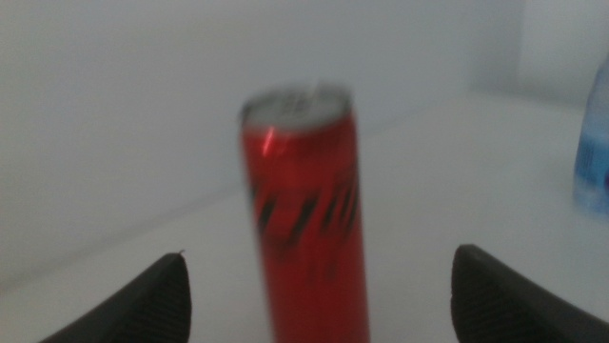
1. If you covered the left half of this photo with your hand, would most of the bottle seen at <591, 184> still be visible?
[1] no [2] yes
2
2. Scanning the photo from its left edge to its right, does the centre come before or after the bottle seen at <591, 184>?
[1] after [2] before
2
